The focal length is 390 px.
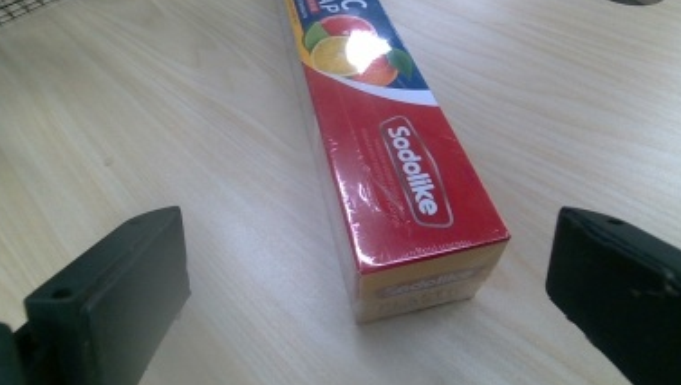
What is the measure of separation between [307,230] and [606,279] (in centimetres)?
13.3

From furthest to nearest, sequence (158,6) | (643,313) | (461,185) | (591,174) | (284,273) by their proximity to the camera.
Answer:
(158,6) > (591,174) > (284,273) > (461,185) > (643,313)

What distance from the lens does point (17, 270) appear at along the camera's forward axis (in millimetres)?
187

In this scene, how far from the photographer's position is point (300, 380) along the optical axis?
15.3 centimetres

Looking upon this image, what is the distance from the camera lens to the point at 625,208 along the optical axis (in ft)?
0.62

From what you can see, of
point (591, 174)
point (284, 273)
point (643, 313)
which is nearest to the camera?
point (643, 313)

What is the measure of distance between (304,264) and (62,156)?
168mm

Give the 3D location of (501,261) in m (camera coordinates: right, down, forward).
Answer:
(0.072, 0.031, 0.177)

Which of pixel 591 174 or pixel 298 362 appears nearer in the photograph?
pixel 298 362

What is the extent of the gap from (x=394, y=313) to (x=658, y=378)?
3.90 inches

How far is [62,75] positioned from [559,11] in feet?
1.18

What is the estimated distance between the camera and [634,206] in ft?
0.62

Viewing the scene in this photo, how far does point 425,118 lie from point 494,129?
0.269 ft

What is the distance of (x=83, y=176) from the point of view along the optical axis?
220 millimetres

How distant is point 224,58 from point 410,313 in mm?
215

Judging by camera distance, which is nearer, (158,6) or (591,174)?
(591,174)

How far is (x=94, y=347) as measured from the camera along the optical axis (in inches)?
2.31

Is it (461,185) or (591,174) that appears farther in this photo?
(591,174)

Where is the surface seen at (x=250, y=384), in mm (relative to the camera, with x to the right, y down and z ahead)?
(-36, 76, 153)

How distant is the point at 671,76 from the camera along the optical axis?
24.0 cm

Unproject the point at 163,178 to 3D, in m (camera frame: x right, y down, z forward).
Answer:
(-0.099, -0.008, 0.217)

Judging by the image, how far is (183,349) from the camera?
162mm

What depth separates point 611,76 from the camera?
0.24 meters
